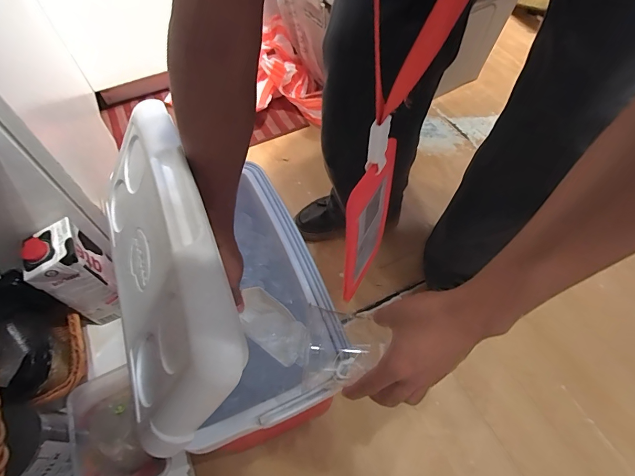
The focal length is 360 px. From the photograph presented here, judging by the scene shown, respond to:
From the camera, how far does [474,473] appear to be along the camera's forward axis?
1.978ft

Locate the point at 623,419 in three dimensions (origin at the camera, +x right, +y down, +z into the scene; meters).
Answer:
(0.561, 0.333, 0.652)

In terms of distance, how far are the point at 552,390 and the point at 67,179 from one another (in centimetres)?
89.2

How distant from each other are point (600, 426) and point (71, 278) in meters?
0.922

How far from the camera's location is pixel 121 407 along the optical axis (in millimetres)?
520

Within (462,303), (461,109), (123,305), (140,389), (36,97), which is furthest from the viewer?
(461,109)

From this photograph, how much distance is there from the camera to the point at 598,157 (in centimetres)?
23.0

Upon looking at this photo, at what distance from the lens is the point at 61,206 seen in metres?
0.509

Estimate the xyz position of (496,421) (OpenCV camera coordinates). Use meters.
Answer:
(0.321, 0.330, 0.638)

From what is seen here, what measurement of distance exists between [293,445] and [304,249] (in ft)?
1.223

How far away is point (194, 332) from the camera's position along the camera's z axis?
11.04 inches

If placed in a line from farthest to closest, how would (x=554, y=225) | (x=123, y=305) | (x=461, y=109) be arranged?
(x=461, y=109) → (x=123, y=305) → (x=554, y=225)

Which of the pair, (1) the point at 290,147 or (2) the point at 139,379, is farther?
(1) the point at 290,147

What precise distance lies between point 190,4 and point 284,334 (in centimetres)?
36.1

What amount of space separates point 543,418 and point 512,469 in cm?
10.8

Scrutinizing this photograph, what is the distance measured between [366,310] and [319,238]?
0.650ft

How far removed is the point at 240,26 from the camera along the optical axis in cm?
29.5

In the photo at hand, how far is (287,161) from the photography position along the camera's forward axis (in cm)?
100.6

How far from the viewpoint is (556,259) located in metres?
0.245

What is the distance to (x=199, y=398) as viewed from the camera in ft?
0.956

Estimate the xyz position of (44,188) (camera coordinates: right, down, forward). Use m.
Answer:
(-0.366, -0.066, 0.478)

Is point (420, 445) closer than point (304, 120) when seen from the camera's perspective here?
Yes

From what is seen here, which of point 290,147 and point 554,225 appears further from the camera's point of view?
point 290,147
